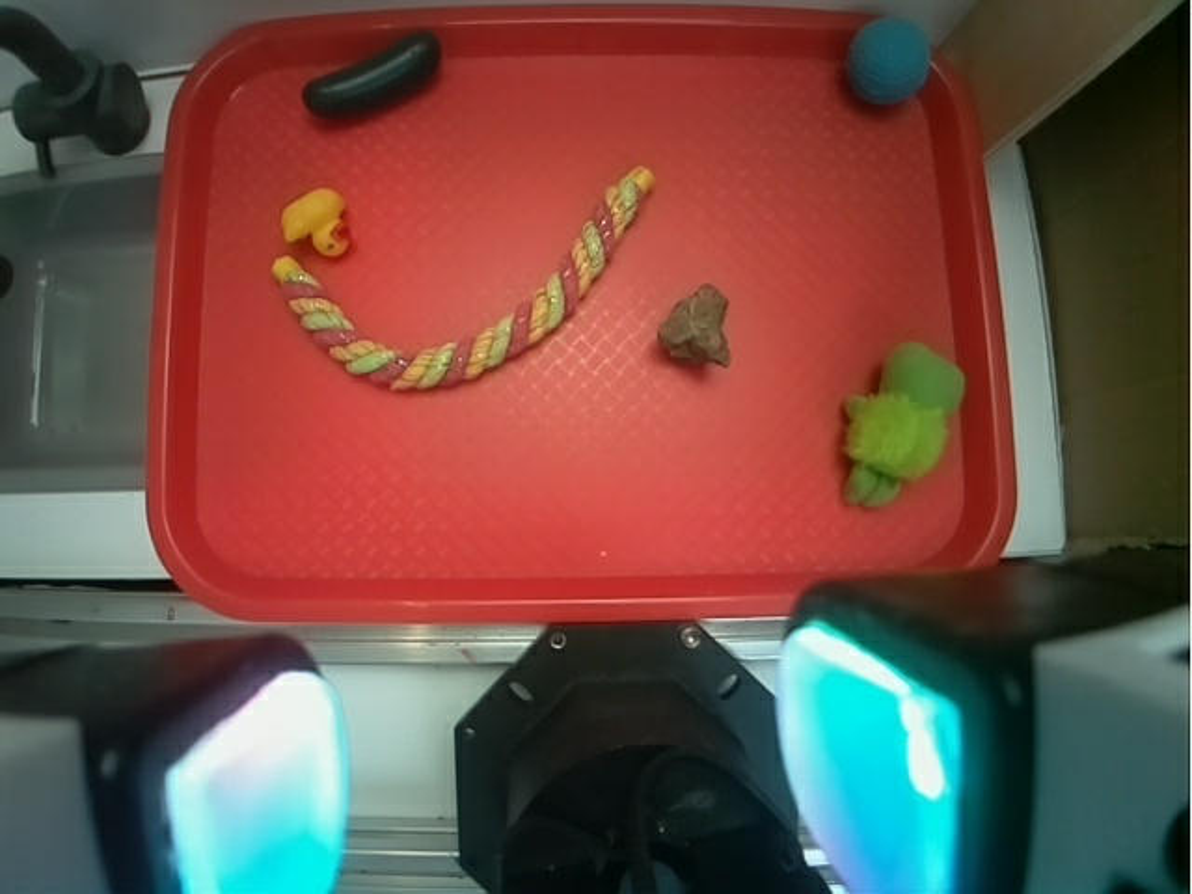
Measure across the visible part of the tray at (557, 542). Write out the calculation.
Real size ≈ 39.3 cm
Edge pixels: (157, 314), (999, 314)
Size in pixels = 999 - 157 = 842 px
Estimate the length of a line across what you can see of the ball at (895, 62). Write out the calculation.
Real size ≈ 3.8 cm
Edge pixels: (846, 62), (930, 62)
Size in pixels = 930 - 846 = 84 px
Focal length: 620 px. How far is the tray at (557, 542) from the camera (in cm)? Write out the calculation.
Distance from the camera = focal length × real size / size in pixels = 620 × 39.3 / 842 = 28.9 cm
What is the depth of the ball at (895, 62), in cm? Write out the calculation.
Distance from the camera = focal length × real size / size in pixels = 620 × 3.8 / 84 = 28.0 cm
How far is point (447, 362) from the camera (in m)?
0.279
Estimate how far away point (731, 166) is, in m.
0.296
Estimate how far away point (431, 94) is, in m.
0.292
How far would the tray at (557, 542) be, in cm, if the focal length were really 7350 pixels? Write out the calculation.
Distance from the camera = focal length × real size / size in pixels = 7350 × 39.3 / 842 = 343.1 cm
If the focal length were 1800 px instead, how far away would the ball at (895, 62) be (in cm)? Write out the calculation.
Distance from the camera = focal length × real size / size in pixels = 1800 × 3.8 / 84 = 81.4 cm
